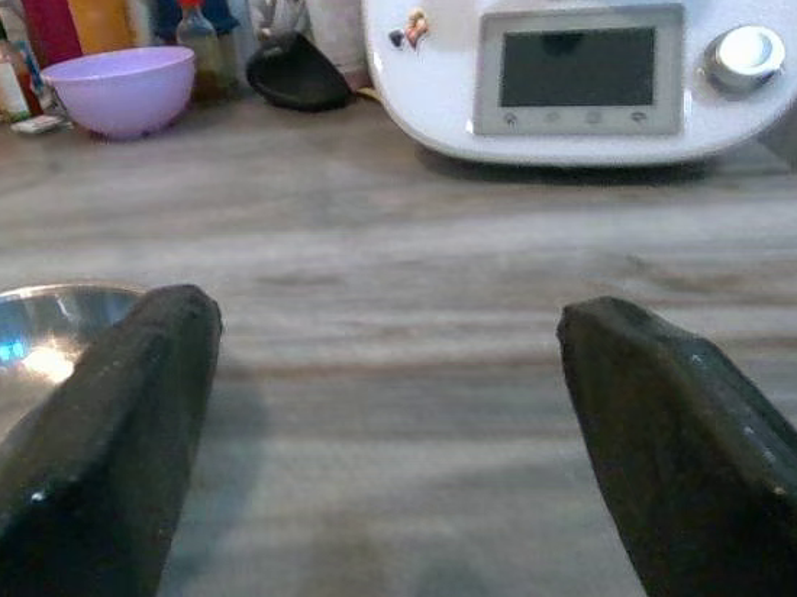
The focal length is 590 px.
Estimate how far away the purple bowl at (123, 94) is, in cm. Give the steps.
Actual span ≈ 11.5 cm
Opposite edges: (63, 104), (192, 84)
Apparent span = sqrt((192 - 63)^2 + (104 - 84)^2) = 131 px
Depth = focal length * actual span / apparent span = 590 * 11.5 / 131 = 51.8 cm
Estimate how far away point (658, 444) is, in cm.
7.1
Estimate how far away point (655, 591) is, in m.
0.072
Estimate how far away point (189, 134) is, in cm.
54.8
